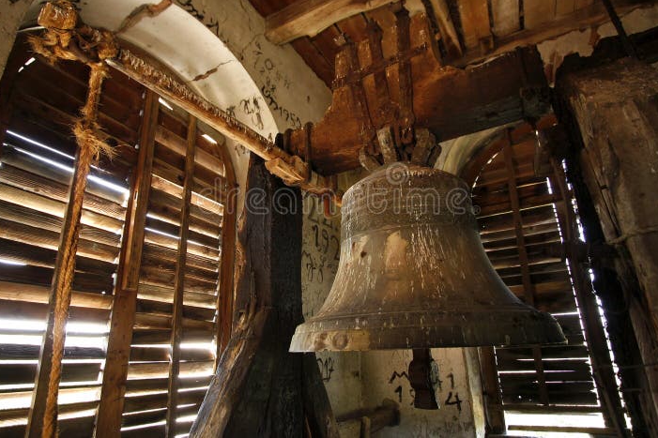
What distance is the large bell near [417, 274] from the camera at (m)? approximately 1.350m
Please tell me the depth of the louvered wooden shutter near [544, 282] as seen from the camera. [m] approximately 3.218m
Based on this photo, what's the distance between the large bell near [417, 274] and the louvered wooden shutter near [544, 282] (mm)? approximately 2260mm
